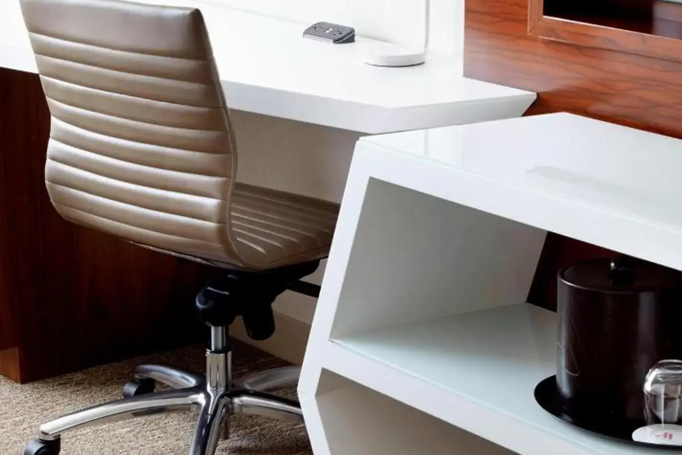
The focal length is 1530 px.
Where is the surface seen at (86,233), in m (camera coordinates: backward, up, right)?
(-3.16, -0.01, -0.52)

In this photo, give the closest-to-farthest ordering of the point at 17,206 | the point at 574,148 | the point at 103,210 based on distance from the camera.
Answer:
the point at 574,148
the point at 103,210
the point at 17,206

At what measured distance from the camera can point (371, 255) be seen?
2.25 meters

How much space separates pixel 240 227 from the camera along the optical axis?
2544 mm

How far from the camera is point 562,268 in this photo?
2.33 m

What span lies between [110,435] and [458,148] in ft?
3.50

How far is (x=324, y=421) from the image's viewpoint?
7.58 feet

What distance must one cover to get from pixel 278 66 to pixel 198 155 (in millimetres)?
328

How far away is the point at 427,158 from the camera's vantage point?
2086 mm

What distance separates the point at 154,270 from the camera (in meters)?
3.29

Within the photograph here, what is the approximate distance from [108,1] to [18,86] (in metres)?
0.71

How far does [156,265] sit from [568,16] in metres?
1.25

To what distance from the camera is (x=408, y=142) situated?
2183mm

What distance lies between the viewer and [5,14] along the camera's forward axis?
3.21m

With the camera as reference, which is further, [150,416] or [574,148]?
[150,416]

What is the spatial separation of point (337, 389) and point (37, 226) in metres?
0.99

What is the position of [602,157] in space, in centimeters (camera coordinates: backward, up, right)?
(-209, 10, 36)

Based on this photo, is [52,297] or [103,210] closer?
[103,210]

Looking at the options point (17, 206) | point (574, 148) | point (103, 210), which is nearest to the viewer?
point (574, 148)

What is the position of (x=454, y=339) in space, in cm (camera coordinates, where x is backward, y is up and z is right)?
(-230, -17, 17)

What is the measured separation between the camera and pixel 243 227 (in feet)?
8.35

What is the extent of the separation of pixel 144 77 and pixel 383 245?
462 mm

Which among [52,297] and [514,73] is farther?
[52,297]
